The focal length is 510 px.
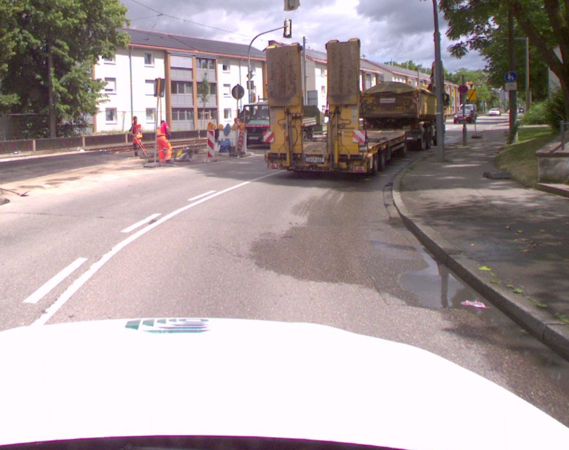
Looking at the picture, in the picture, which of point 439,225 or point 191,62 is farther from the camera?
point 191,62

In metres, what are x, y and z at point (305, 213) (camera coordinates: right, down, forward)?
(0.27, -0.21, 8.97)

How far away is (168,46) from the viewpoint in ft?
152

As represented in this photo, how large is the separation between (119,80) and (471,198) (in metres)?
38.2

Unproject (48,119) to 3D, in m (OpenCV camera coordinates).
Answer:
(-14.12, -5.96, 28.16)

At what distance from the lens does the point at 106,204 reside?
9.14 meters

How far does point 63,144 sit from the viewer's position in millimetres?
25702

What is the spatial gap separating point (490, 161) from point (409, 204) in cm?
759

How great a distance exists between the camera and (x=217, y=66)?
170 feet

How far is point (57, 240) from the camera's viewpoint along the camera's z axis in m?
6.35

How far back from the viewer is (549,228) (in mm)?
7286

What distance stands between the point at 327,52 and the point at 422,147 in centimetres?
1249

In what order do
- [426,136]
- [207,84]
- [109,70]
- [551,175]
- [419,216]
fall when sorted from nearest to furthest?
[419,216] < [551,175] < [426,136] < [109,70] < [207,84]

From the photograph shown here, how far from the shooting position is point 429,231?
7.36 metres

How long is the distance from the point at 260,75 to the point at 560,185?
5184cm

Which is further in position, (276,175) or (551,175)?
(276,175)

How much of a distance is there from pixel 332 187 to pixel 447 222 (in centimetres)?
468

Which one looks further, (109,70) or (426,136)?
(109,70)

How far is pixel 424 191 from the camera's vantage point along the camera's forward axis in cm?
1127

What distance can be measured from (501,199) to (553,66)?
11987 millimetres

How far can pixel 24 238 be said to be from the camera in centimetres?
643

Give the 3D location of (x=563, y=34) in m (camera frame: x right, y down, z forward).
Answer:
(9.06, -6.42, 19.03)

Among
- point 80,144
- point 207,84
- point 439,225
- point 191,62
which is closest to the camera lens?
point 439,225
